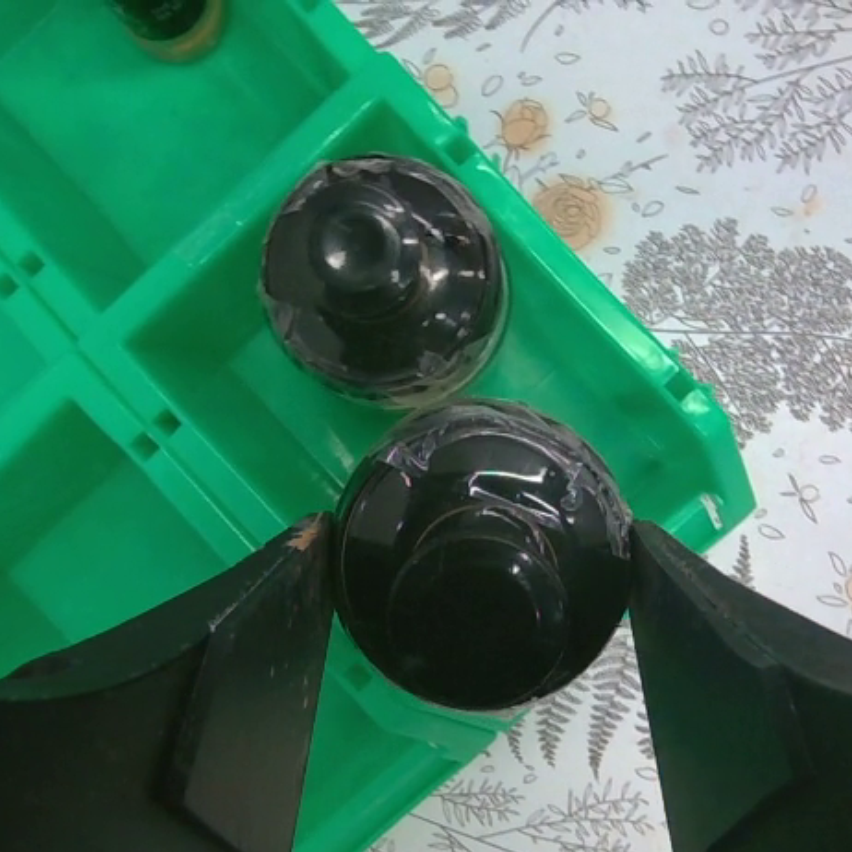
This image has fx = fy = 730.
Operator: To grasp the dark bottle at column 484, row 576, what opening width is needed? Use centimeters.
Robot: 5.5 centimeters
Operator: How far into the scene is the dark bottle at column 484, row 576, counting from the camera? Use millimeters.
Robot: 113 millimeters
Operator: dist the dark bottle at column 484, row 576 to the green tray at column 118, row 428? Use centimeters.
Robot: 13.8 centimeters
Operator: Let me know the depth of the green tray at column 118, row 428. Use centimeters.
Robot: 20.1 centimeters
